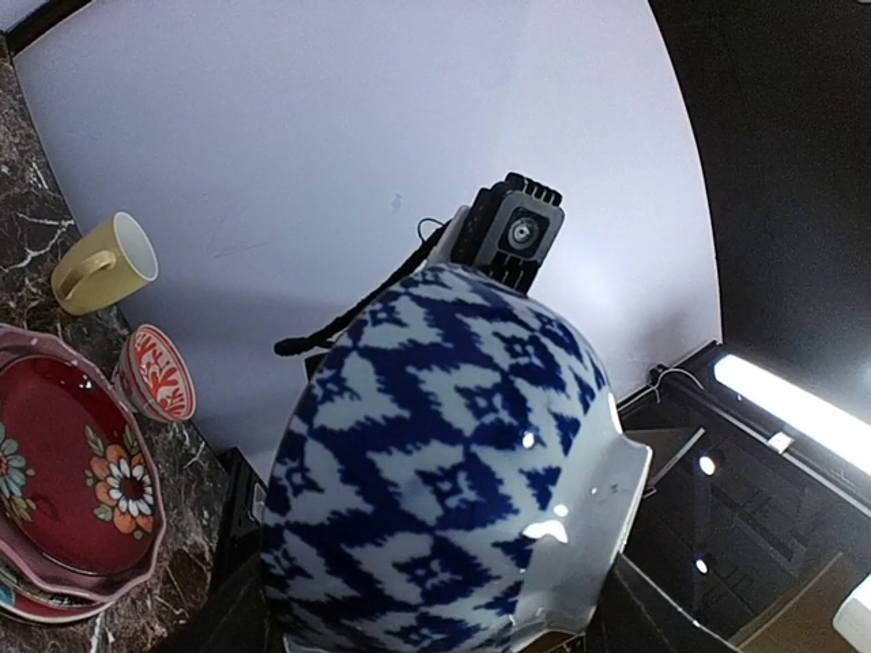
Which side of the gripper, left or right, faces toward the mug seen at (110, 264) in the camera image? left
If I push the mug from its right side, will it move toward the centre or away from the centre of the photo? away from the centre
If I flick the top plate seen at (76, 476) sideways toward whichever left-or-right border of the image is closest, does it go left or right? left
